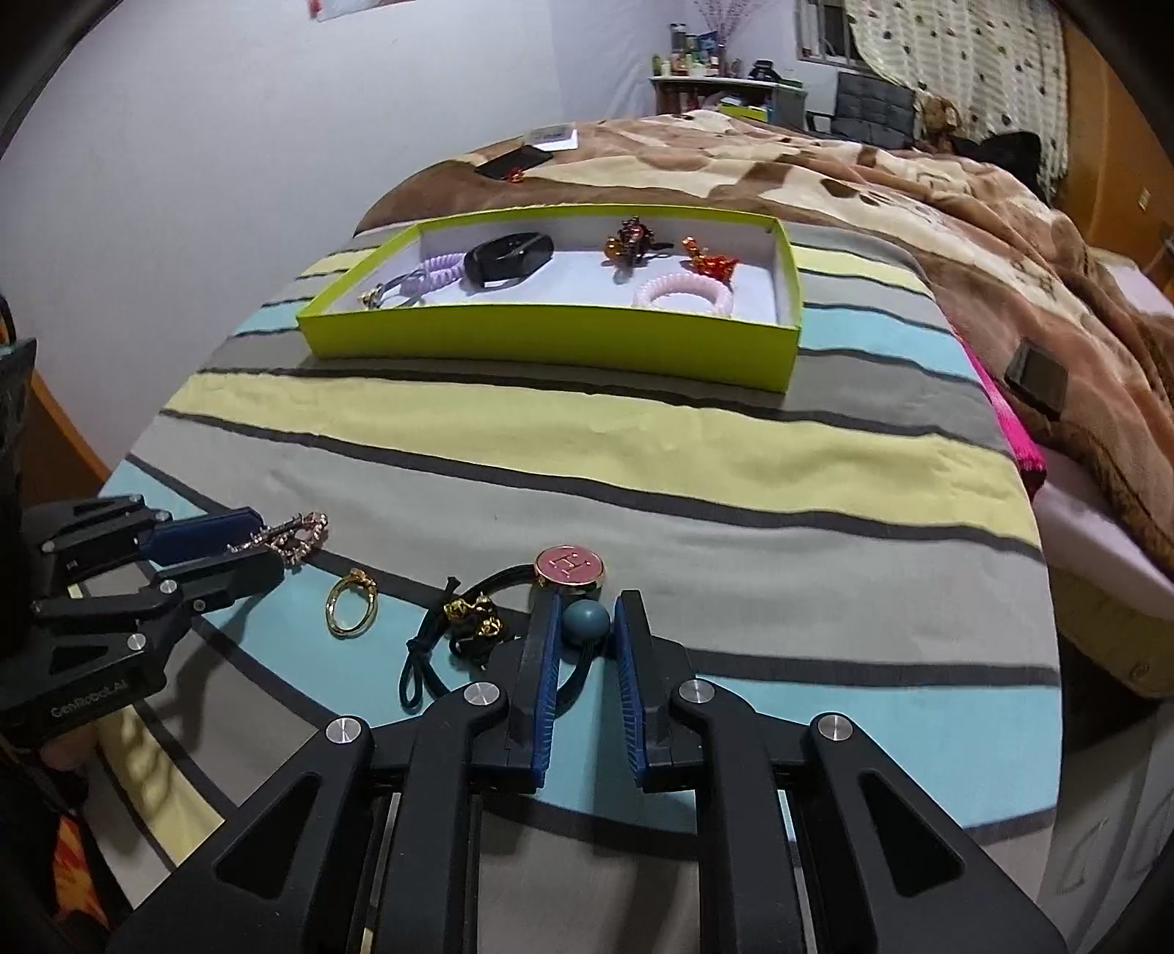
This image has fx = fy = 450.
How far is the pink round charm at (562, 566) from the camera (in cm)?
12.7
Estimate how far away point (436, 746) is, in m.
0.062
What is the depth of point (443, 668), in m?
0.120
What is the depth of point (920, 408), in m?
0.158
